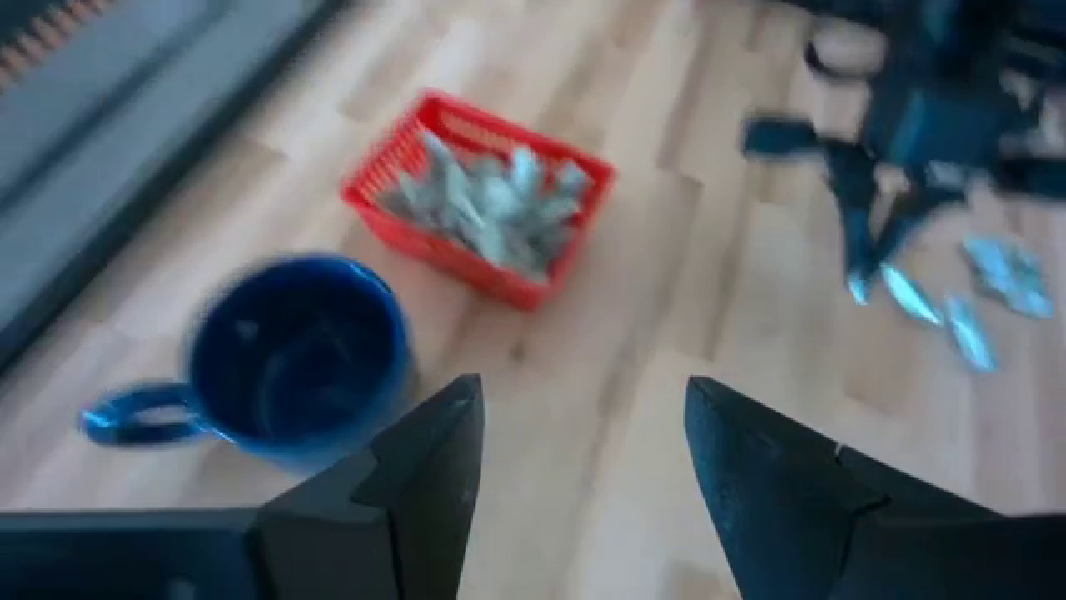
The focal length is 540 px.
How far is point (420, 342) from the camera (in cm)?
35.7
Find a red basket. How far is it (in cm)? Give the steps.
Location: (475, 132)
Opposite edges: (437, 267), (509, 122)
Span in pixels = √((509 - 437)² + (267 - 122)²) = 162 px
True span ≈ 11.4 cm
Depth = focal length · true span / span in pixels = 540 · 11.4 / 162 = 38.0 cm
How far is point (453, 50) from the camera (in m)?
0.487
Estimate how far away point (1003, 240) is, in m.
0.436
